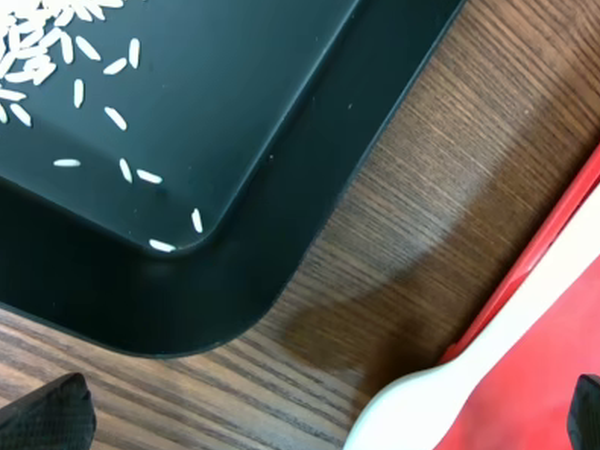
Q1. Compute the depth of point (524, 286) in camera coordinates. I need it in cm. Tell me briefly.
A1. The depth of point (524, 286) is 15.5 cm.

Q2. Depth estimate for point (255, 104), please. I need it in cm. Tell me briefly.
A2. The camera sees point (255, 104) at a depth of 13.9 cm.

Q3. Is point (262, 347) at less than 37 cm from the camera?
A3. yes

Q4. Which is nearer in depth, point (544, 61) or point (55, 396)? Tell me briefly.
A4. Between point (55, 396) and point (544, 61), the nearer to the camera turns out to be point (55, 396).

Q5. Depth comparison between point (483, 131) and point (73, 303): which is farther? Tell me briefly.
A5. Of point (483, 131) and point (73, 303), the one sitting further away is point (483, 131).

